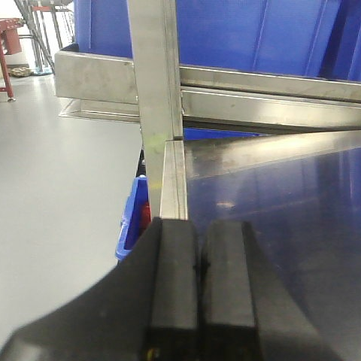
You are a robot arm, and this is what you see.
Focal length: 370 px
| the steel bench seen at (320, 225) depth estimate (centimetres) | 36 |
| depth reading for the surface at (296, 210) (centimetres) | 38 |
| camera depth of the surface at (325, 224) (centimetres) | 36 |
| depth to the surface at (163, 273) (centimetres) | 9 |
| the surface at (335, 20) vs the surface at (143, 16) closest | surface at (143, 16) |
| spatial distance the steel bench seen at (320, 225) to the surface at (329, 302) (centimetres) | 9 |
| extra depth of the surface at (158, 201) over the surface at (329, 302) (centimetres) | 32 |
